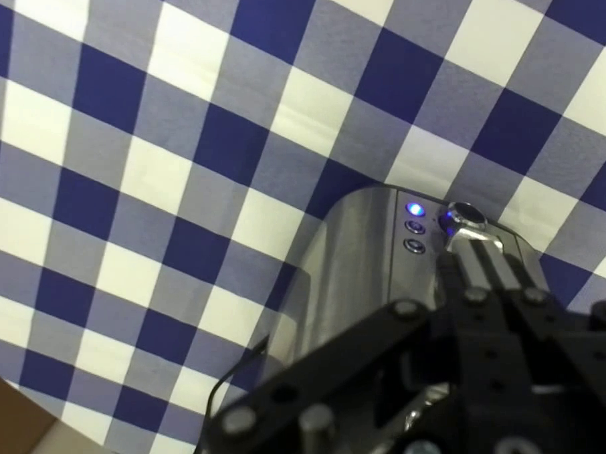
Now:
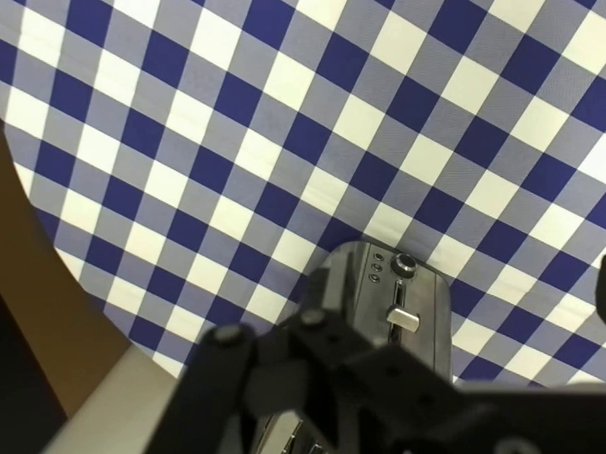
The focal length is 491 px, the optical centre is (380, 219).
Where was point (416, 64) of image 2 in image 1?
out of view
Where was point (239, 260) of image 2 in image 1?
[179, 247]
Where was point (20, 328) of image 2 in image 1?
out of view
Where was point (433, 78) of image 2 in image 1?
out of view
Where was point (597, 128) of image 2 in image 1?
out of view
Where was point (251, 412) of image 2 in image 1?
on the gripper
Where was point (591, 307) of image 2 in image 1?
out of view
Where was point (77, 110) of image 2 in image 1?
out of view
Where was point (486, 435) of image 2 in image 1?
on the gripper
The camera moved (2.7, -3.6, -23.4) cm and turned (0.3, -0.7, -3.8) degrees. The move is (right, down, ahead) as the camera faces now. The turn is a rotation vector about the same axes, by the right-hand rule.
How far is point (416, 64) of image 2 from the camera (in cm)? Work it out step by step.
In image 1: out of view, so can't triangulate
Estimated depth: about 47.8 cm
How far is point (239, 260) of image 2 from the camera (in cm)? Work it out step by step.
In image 1: (179, 247)
Lens distortion: small
Corrected for the turn = (179, 247) rotated by (-0.3, 0.7, 3.8) degrees = (184, 236)
Disparity in x = 184 - 239 = -55 px
Pixels from centre = 184 - 380 = -196 px
Depth = (focal length * move right - pixels from centre * move ahead) / disparity = (491 * 2.7 - (-196) * (-23.4)) / (-55) = (1325.7 - 4586.4) / (-55) = -3260.7 / (-55) = 59.3 cm
